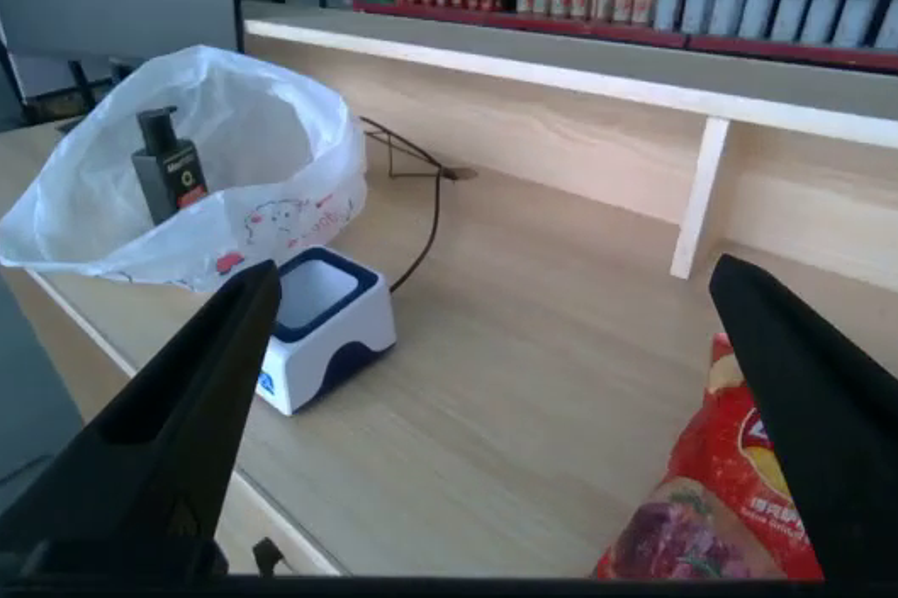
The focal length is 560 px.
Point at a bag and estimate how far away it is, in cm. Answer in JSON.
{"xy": [270, 126], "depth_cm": 65.1}
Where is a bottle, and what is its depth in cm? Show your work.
Location: (165, 162)
Edges: (136, 172), (195, 152)
Size in the image = √((195 − 136)² + (172 − 152)²) = 62 px
Real size ≈ 6.2 cm
Distance from the camera = focal length × real size / size in the image = 560 × 6.2 / 62 = 56.0 cm
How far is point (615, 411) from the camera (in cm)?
37.7
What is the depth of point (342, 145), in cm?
56.5
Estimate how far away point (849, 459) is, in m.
0.081
